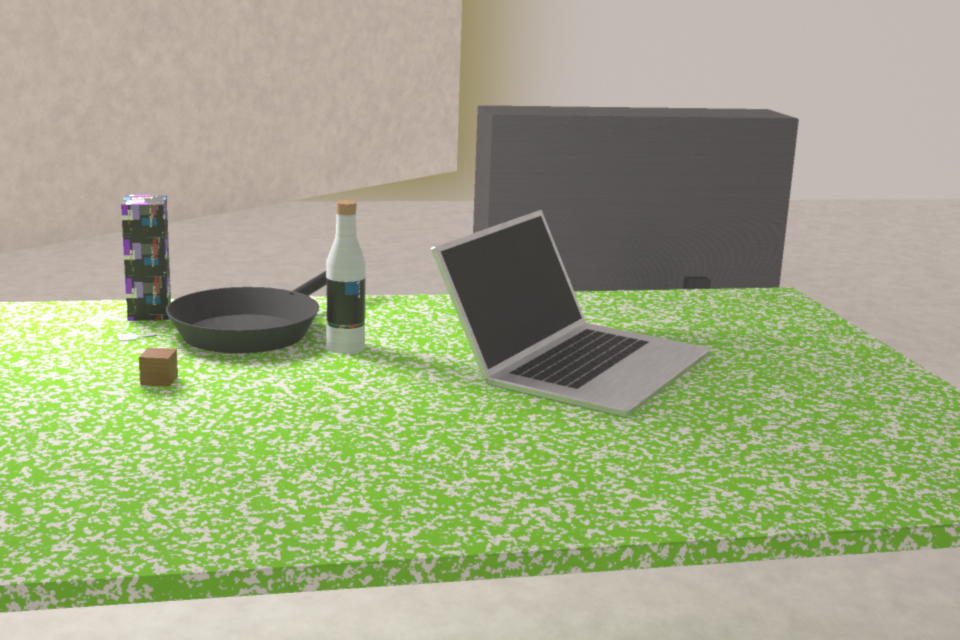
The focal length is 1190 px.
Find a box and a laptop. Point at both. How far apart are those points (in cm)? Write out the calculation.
Box: pixel (146, 257), depth ~ 191.6 cm
Laptop: pixel (549, 325), depth ~ 189.1 cm
Gap in the image plane ~ 65.9 cm
Depth gap = 191.6 - 189.1 = 2.5 cm
Distance = sqrt(gap in the image plane**2 + depth gap**2) = sqrt(65.9**2 + 2.5**2) = 65.9 cm
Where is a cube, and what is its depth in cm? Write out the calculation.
Location: (158, 367)
Edge pixels: (139, 366), (177, 367)
Size in the image = sqrt((177 - 139)**2 + (367 - 366)**2) = 38 px
Actual size ~ 5.3 cm
Distance = focal length * actual size / size in the image = 1190 * 5.3 / 38 = 166.0 cm
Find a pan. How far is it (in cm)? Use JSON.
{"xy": [246, 315], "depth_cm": 198.2}
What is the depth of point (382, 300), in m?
2.110
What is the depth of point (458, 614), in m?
2.494
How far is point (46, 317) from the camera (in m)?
1.944
